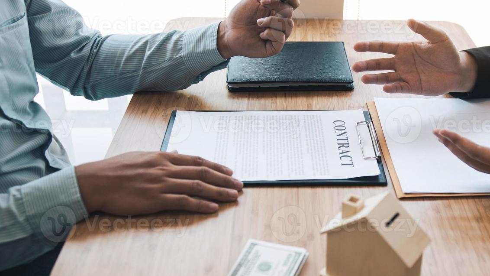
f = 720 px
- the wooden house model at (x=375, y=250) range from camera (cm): 78.5
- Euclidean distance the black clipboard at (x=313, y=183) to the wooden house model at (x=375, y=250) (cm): 19.9
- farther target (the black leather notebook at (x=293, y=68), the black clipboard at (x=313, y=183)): black leather notebook
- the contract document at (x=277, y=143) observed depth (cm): 103.8
